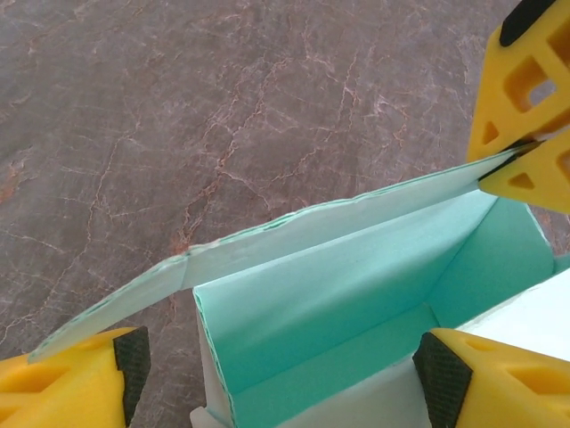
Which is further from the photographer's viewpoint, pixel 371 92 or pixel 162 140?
pixel 371 92

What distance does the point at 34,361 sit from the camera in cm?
7.1

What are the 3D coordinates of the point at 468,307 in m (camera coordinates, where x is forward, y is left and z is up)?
(0.187, -0.101, -0.050)

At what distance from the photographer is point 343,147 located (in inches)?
10.41

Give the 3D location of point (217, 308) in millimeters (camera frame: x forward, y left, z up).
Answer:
(105, 19, -28)

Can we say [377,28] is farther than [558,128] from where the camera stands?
Yes

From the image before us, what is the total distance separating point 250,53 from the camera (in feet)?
0.941

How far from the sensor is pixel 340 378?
18.1cm

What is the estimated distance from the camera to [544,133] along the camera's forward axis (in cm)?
8.6

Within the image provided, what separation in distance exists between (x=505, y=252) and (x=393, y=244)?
0.200 ft

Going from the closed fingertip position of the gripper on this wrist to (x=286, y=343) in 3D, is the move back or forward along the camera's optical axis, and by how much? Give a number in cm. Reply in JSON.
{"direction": "forward", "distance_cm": 5.9}

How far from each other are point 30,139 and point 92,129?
33 millimetres

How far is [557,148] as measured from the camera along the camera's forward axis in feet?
0.270

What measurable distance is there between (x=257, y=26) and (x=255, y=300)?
27.3 cm

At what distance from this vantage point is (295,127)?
0.261 metres

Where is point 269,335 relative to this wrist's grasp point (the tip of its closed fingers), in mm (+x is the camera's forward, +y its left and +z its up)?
(44, 6, -13)

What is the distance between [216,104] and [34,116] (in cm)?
11.4

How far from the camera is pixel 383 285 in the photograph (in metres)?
0.162

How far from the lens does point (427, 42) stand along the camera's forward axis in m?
0.364

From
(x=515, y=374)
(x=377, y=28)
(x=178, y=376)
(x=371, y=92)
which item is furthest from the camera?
(x=377, y=28)

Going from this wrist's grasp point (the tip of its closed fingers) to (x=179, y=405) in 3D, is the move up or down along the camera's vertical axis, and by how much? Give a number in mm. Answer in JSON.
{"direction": "down", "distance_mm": 54}

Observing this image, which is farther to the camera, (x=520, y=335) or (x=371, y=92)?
(x=371, y=92)

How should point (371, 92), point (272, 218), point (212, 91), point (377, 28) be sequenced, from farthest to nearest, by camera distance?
point (377, 28) → point (371, 92) → point (212, 91) → point (272, 218)

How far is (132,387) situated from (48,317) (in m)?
0.109

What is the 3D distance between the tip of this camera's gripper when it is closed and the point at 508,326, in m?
0.072

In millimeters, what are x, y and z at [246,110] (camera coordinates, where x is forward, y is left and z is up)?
(257, 25, 77)

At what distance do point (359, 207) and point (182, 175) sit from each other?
160 millimetres
